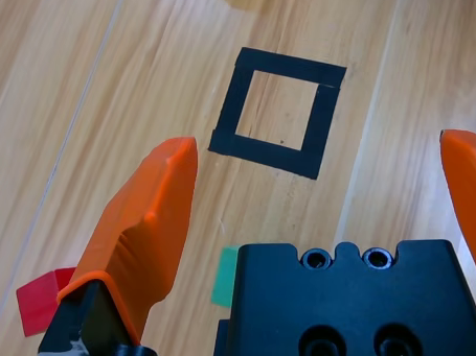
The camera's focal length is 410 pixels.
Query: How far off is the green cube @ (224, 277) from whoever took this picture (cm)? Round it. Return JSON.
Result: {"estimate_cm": 30}
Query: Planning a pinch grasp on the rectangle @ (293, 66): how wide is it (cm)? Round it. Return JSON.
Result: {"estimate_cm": 10}
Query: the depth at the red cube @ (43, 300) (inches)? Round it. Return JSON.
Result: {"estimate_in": 13}
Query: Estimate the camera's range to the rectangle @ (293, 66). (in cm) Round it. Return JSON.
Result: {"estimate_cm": 37}
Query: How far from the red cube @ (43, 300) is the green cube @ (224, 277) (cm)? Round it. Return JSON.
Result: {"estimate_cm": 16}
